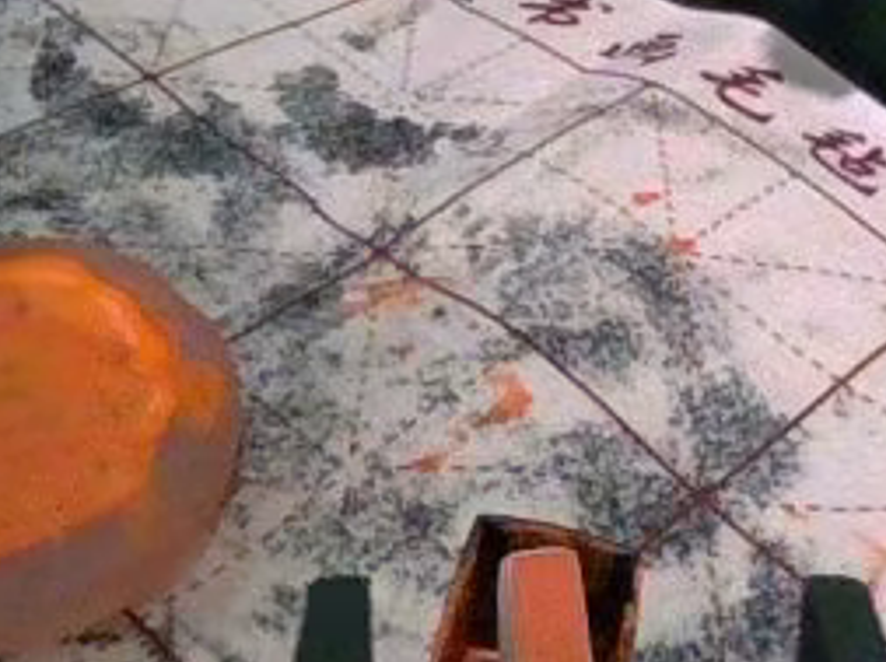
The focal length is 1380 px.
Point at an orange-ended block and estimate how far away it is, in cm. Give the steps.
Location: (541, 660)
Edge pixels: (495, 657), (593, 649)
Size in the image = √((593 − 495)² + (657 − 649)²) = 98 px
Real size ≈ 1.2 cm
Distance = focal length × real size ÷ size in the image = 1380 × 1.2 ÷ 98 = 16.9 cm
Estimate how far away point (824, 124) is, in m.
0.379
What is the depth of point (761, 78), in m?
0.392
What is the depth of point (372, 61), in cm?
40.1
